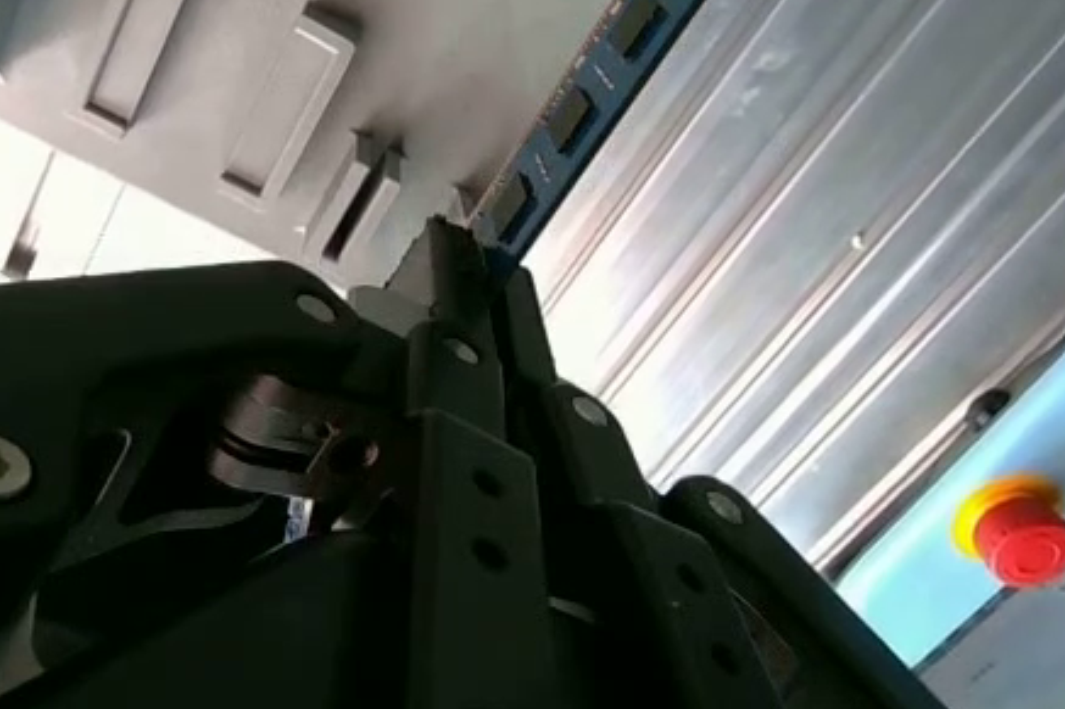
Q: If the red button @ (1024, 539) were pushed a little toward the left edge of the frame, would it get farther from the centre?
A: no
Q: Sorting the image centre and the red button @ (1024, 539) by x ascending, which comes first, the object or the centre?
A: the centre
